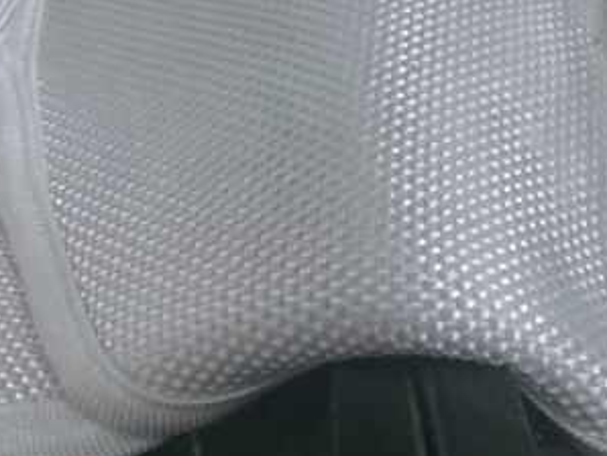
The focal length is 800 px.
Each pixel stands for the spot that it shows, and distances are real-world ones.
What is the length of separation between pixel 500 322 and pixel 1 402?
55 mm

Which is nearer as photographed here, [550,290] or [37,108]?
[550,290]

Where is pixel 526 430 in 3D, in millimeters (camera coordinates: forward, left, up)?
(63, -18, -16)

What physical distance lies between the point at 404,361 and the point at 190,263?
2.5 centimetres

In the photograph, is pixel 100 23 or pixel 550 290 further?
pixel 100 23

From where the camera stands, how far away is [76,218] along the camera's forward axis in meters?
0.09

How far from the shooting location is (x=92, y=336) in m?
0.08

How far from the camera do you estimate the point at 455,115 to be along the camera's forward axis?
0.282ft

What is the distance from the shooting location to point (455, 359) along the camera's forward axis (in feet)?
0.23

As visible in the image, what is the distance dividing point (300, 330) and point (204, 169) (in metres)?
0.03

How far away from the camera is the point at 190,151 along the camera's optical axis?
0.305 ft

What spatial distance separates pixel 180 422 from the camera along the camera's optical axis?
0.08m

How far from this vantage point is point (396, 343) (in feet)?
0.23

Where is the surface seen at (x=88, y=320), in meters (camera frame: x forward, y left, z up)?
(0.085, 0.023, -0.010)

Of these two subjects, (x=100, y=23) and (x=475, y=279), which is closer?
(x=475, y=279)

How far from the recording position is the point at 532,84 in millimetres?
93

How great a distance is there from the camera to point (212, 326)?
0.08m

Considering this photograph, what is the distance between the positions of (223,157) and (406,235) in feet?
0.08

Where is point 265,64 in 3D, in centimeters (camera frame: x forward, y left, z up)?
(9.7, 0.4, 1.9)

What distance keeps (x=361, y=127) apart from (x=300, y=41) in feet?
0.06
